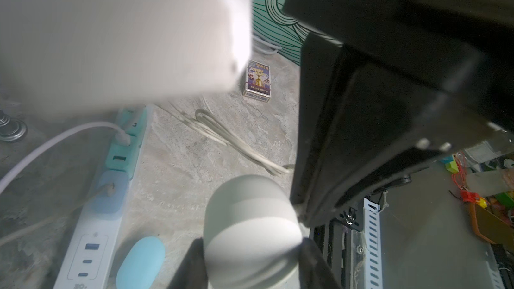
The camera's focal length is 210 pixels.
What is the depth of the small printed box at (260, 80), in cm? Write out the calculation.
Physical size ≈ 5.6 cm
Opposite edges: (245, 79), (270, 82)
Apparent size = √((270 - 245)² + (82 - 79)²) = 25 px
Depth = focal length · physical size / apparent size = 210 · 5.6 / 25 = 47.0 cm
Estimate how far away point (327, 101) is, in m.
0.078
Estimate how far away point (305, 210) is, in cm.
10.3
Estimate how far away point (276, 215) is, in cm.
7.5
